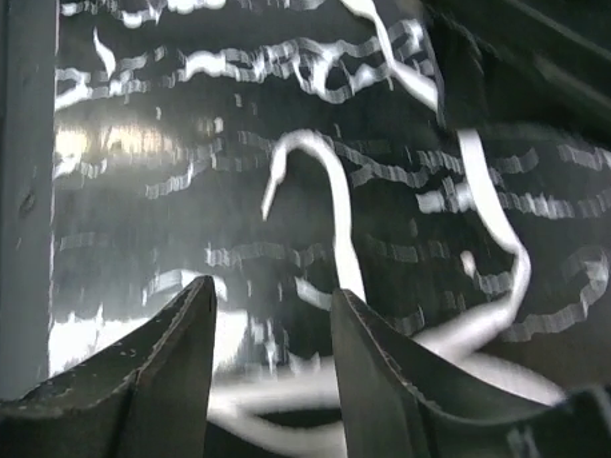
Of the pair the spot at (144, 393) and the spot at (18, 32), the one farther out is the spot at (18, 32).
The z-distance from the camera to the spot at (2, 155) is 251 millimetres.
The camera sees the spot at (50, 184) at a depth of 247 millimetres.
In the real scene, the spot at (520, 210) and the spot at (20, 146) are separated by 242 millimetres, point to point.
